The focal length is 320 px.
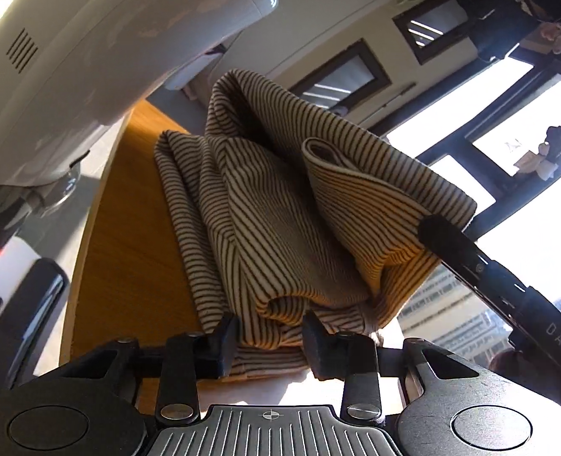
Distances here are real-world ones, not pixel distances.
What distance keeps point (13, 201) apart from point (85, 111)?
0.107m

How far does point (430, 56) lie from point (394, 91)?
0.459 meters

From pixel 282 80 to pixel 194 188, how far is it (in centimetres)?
233.9

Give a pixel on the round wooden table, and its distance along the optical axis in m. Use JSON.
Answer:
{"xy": [133, 251], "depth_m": 0.159}

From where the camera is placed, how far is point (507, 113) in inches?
62.43

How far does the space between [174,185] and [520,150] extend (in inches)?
66.59

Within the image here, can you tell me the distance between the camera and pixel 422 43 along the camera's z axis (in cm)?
209.1

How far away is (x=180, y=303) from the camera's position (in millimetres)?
165

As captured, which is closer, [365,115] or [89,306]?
[89,306]

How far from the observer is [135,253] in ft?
0.523

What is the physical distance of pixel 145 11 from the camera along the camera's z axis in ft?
0.472

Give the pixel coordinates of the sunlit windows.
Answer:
(513, 132)

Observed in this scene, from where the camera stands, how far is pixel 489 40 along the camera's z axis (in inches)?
50.13

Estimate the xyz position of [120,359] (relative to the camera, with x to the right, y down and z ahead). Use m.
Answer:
(-0.044, 0.036, 0.075)

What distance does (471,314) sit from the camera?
3.844 feet

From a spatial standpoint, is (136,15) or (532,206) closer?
(136,15)

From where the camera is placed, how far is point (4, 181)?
182mm

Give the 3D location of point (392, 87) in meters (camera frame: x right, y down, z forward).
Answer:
(0.924, -1.159, 2.327)
